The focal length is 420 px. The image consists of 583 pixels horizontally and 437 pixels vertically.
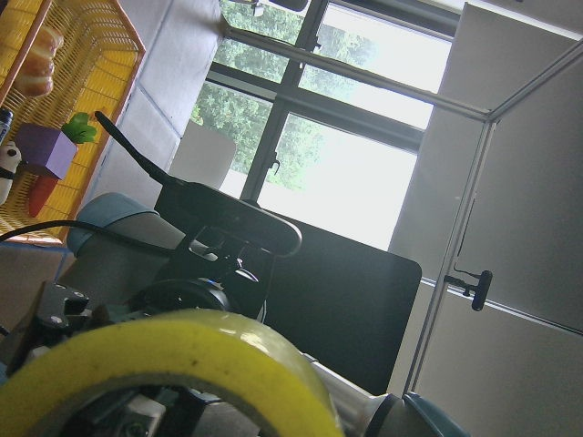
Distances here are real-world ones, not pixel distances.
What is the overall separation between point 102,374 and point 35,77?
0.549 meters

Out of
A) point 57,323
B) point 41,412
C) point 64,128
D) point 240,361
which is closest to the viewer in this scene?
point 240,361

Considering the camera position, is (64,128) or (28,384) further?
(64,128)

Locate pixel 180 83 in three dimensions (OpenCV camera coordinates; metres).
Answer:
(-0.313, -0.389, 1.195)

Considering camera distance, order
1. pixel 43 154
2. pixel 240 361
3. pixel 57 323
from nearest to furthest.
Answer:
1. pixel 240 361
2. pixel 57 323
3. pixel 43 154

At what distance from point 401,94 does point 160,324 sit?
134.1 centimetres

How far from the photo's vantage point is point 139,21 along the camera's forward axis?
87.5cm

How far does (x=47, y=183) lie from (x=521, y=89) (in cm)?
126.4

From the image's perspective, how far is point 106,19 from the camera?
0.696 m

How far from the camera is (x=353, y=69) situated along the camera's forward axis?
1.341 m

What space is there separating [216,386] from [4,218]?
0.654m

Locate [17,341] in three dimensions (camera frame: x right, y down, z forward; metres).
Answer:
(-0.162, 0.072, 0.250)

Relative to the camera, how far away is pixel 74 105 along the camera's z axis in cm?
74.5

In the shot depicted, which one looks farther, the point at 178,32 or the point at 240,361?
the point at 178,32

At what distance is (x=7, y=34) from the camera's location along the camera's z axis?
0.522 metres

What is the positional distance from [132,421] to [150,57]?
3.103 feet

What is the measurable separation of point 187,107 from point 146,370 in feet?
4.122

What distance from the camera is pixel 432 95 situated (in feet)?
4.394

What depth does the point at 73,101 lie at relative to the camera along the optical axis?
0.739 metres

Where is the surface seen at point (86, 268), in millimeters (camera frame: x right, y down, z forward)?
(-182, 42, 376)

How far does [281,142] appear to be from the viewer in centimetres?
280.9

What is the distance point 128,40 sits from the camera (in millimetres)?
759
